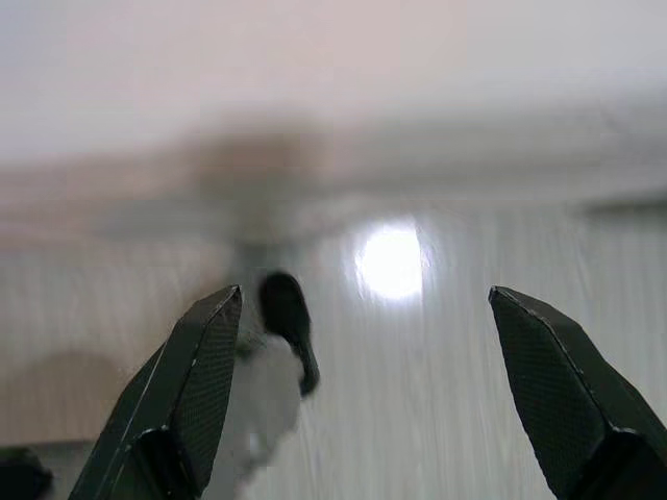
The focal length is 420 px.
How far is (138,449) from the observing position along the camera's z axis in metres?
0.066

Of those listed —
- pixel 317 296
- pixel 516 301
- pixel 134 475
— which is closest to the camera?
pixel 134 475

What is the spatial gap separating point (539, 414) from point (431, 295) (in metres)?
0.563

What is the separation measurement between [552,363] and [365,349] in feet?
1.884

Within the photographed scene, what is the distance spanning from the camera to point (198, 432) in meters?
0.077

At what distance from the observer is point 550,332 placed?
85mm

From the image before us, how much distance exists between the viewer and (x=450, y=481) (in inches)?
25.27

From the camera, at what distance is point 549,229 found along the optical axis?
2.095 ft

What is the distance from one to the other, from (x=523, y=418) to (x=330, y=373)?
22.32 inches

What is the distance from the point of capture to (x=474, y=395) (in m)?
0.642

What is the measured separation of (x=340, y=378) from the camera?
2.097ft

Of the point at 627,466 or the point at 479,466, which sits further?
the point at 479,466

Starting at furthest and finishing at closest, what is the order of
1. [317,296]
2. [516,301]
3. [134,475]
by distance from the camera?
[317,296] → [516,301] → [134,475]

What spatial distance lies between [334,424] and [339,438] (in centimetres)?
2.3

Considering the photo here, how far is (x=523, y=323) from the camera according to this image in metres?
0.095

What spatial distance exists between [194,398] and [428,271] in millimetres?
588

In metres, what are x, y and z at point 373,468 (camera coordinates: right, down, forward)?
(0.061, 0.346, 0.644)

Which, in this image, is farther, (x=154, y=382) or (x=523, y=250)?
(x=523, y=250)

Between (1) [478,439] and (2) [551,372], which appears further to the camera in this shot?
(1) [478,439]

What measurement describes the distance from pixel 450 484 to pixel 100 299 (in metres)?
0.607

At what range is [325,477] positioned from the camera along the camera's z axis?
641 mm

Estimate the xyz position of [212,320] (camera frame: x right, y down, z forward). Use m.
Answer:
(-0.026, 0.016, 0.090)

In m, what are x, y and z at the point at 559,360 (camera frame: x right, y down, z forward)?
(0.043, 0.022, 0.080)
